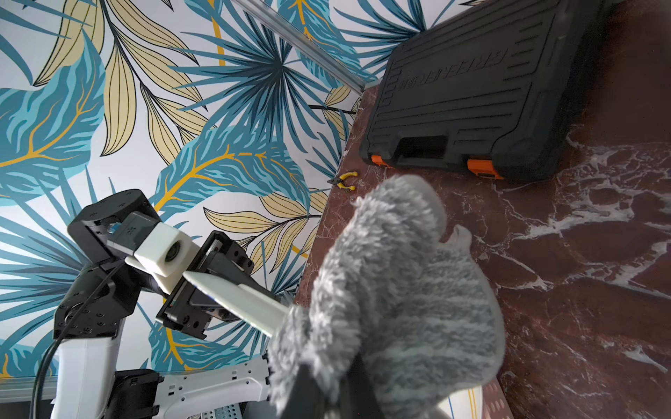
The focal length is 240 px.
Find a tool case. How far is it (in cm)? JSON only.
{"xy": [472, 91], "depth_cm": 37.1}
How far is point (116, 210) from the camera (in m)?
0.243
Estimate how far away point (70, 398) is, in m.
0.318
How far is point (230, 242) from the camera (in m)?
0.288
